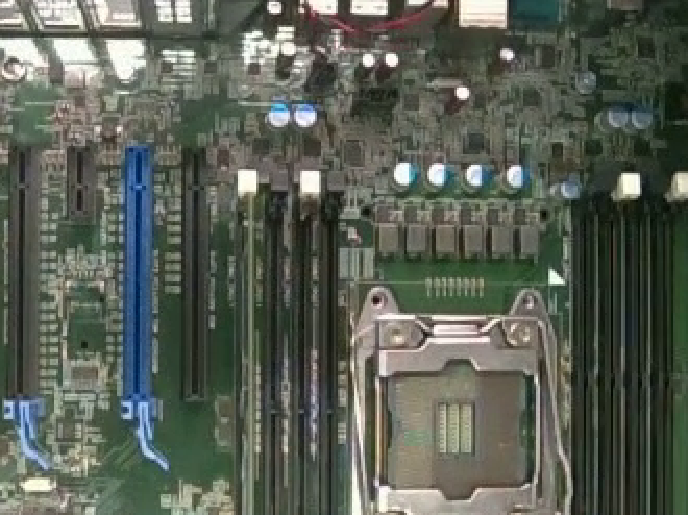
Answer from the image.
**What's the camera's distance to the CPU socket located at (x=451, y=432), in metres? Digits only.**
0.30

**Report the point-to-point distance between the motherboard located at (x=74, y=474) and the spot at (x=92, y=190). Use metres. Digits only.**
0.10

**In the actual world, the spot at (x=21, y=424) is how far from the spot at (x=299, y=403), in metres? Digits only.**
0.10

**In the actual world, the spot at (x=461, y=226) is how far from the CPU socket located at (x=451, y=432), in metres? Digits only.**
0.08

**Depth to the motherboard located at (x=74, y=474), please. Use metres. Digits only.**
0.28

